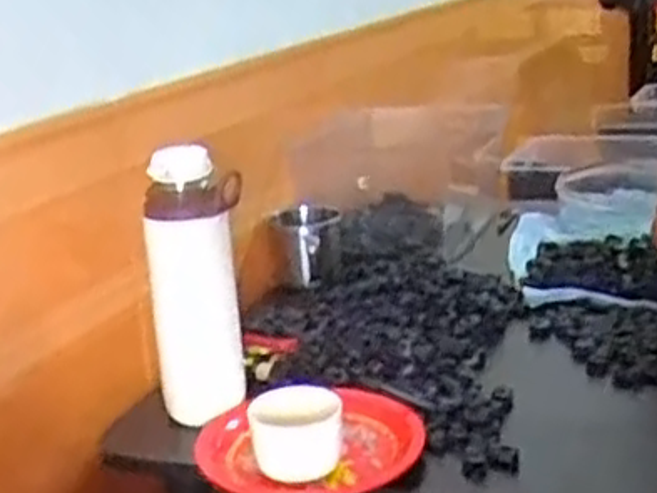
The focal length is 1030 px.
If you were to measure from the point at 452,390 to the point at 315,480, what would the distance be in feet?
0.52

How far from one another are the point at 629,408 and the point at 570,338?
0.421 feet

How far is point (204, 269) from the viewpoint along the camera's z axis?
2.663 feet

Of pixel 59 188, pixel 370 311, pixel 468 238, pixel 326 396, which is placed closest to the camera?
pixel 326 396

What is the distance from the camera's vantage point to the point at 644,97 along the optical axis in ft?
9.00

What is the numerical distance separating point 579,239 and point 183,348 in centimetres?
57.3

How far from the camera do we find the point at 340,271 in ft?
3.79

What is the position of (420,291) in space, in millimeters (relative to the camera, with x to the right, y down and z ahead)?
(84, 42, 954)

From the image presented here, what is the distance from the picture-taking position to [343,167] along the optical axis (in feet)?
4.61

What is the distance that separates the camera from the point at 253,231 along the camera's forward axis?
1.17m

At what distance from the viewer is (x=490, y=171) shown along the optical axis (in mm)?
2104

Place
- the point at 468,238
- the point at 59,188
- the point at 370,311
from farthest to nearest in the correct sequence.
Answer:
the point at 468,238
the point at 370,311
the point at 59,188

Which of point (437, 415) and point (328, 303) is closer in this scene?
point (437, 415)

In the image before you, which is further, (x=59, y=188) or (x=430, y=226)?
(x=430, y=226)

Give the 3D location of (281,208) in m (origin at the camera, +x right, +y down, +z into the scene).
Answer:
(-0.055, -0.045, 1.204)

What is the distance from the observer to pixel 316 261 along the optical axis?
1135 mm

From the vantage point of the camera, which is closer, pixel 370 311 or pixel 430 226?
pixel 370 311

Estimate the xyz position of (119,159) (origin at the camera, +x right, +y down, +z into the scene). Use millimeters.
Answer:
(-182, -76, 888)

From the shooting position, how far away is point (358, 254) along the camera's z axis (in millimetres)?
1193

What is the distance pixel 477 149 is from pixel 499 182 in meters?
0.10

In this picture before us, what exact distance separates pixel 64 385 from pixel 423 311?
1.087ft

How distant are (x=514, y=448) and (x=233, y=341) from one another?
0.24 m

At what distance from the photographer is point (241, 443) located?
77.2 cm
